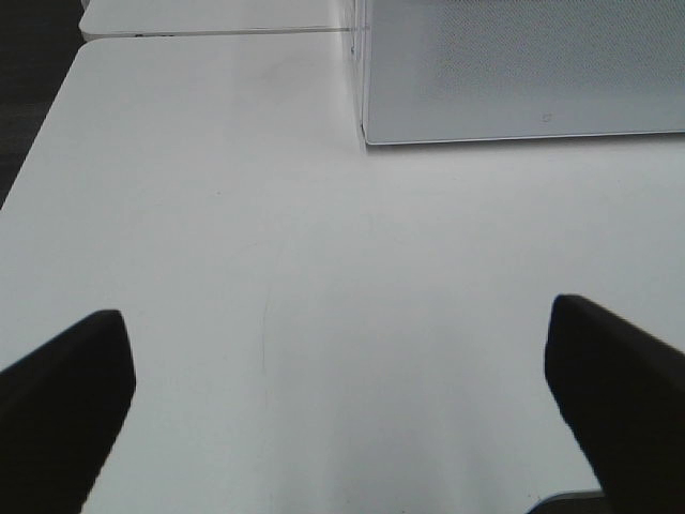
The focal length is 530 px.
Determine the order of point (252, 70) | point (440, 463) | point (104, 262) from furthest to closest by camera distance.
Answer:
1. point (252, 70)
2. point (104, 262)
3. point (440, 463)

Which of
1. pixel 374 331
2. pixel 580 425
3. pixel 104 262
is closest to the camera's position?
pixel 580 425

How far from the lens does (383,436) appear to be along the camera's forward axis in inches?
14.28

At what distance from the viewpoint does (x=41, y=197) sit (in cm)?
52.2

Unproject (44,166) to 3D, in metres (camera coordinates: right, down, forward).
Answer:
(-0.306, -0.069, 0.552)

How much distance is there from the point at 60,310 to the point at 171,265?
9.3 cm

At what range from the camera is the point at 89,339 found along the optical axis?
0.103 m

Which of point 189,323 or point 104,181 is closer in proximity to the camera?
point 189,323

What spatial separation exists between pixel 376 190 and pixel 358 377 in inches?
7.74

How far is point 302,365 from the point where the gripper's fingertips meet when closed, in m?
0.287

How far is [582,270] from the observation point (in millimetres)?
448

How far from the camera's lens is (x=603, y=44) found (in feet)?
1.517

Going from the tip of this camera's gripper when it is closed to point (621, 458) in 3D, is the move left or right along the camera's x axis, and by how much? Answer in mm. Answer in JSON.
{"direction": "right", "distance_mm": 51}

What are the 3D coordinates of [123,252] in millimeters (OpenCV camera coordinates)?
(-193, 17, 474)

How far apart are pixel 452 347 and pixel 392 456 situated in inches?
3.74

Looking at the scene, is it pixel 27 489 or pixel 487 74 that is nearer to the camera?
pixel 27 489

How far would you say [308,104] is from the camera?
0.611 m

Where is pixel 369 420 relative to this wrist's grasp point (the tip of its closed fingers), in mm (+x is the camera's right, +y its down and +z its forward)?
(21, 98, 249)

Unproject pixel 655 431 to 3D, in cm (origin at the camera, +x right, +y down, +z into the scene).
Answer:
(5.1, 3.2, 8.7)

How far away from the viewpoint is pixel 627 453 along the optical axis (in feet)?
0.311

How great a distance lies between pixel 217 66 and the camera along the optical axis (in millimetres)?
666

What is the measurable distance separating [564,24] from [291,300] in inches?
12.75

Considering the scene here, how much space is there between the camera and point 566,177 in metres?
0.520

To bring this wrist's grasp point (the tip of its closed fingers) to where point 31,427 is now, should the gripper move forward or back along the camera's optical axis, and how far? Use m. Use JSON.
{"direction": "back", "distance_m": 0.035}

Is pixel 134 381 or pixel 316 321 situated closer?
pixel 134 381

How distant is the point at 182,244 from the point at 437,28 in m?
0.289

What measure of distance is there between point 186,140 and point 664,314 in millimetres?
476
